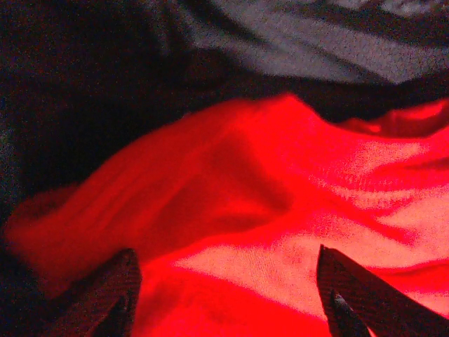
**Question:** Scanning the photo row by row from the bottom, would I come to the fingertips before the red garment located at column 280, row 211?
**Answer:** Yes.

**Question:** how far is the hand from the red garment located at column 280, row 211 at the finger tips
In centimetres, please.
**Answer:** The red garment located at column 280, row 211 sits 2.9 centimetres from the gripper's fingertips.

